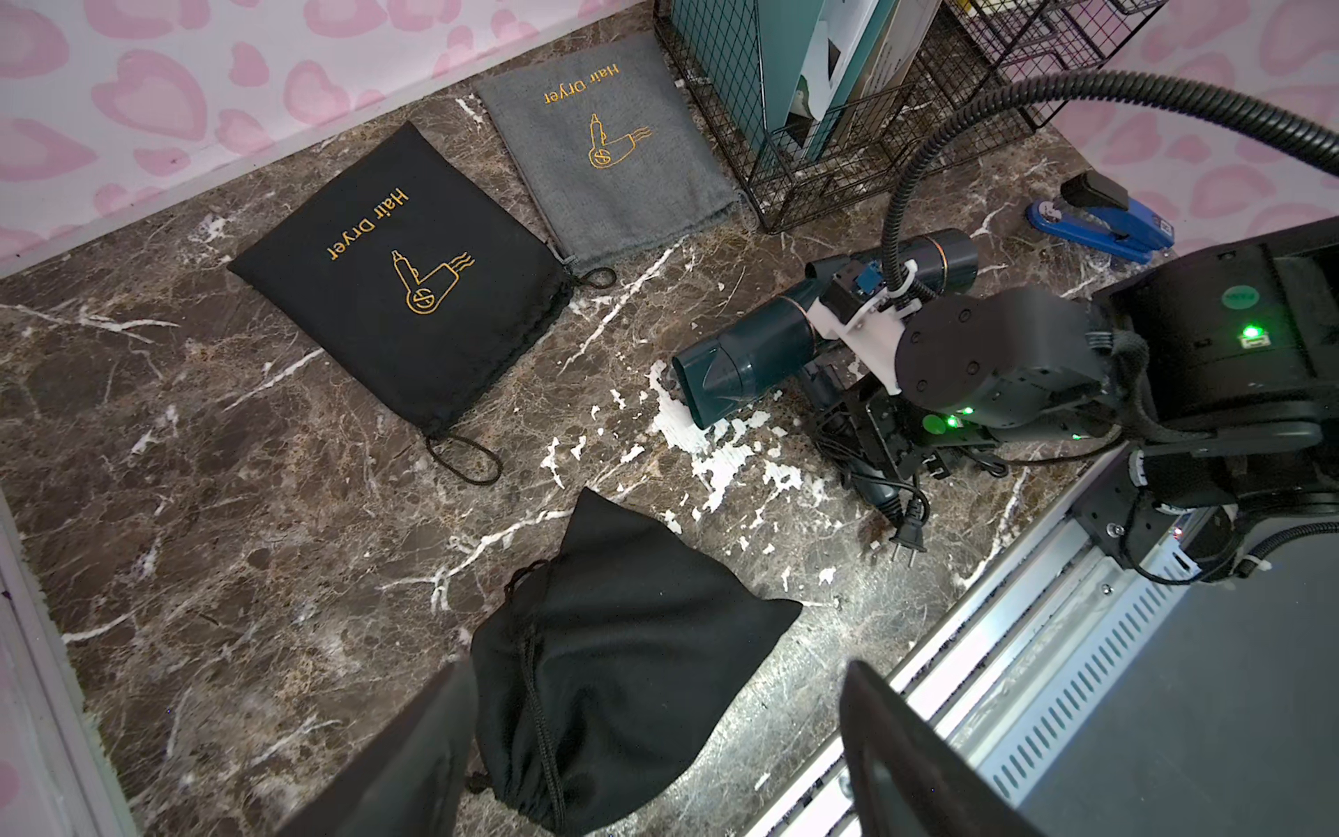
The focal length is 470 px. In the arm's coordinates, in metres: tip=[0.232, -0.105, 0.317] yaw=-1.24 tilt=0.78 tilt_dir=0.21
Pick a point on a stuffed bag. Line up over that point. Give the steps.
Stuffed bag: pixel (623, 616)
Spot straight below the gripper: (611, 607)
Offset right in the picture ≈ 0.008 m
Offset up in the picture ≈ -0.005 m
Picture right, in the arm's axes = (cos(yaw), sin(yaw)) = (cos(-1.24), sin(-1.24)) = (0.325, -0.946)
Picture up, in the arm's axes = (-sin(yaw), cos(yaw)) = (0.946, 0.325)
Move = offset right · picture right + offset up · picture up = 0.008 · (0.325, -0.946) + (-0.005) · (0.946, 0.325) = (-0.002, -0.009) m
New position = tip + move = (0.232, -0.105) + (-0.002, -0.009) = (0.230, -0.114) m
Distance to move = √((-0.002)² + (-0.009)²) = 0.009 m
Lined up before the move (within 0.02 m)? 0.009 < 0.02, so yes
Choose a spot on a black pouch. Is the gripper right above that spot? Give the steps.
Black pouch: pixel (406, 291)
Spot straight below the gripper: (611, 607)
Offset right in the picture ≈ -0.193 m
Offset up in the picture ≈ 0.253 m
Picture right, in the arm's axes = (cos(yaw), sin(yaw)) = (cos(-1.24), sin(-1.24)) = (0.325, -0.946)
Picture up, in the arm's axes = (-sin(yaw), cos(yaw)) = (0.946, 0.325)
Move = offset right · picture right + offset up · picture up = -0.193 · (0.325, -0.946) + 0.253 · (0.946, 0.325) = (0.177, 0.265) m
New position = tip + move = (0.232, -0.105) + (0.177, 0.265) = (0.409, 0.160) m
Distance to move = √(0.177² + 0.265²) = 0.319 m
Lined up (within 0.02 m)? 0.319 ≥ 0.02, so no
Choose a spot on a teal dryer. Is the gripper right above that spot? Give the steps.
Teal dryer: pixel (753, 354)
Spot straight below the gripper: (611, 607)
Offset right in the picture ≈ 0.113 m
Offset up in the picture ≈ 0.185 m
Picture right, in the arm's axes = (cos(yaw), sin(yaw)) = (cos(-1.24), sin(-1.24)) = (0.325, -0.946)
Picture up, in the arm's axes = (-sin(yaw), cos(yaw)) = (0.946, 0.325)
Move = offset right · picture right + offset up · picture up = 0.113 · (0.325, -0.946) + 0.185 · (0.946, 0.325) = (0.212, -0.047) m
New position = tip + move = (0.232, -0.105) + (0.212, -0.047) = (0.444, -0.152) m
Distance to move = √(0.212² + (-0.047)²) = 0.217 m
Lined up (within 0.02 m)? 0.217 ≥ 0.02, so no
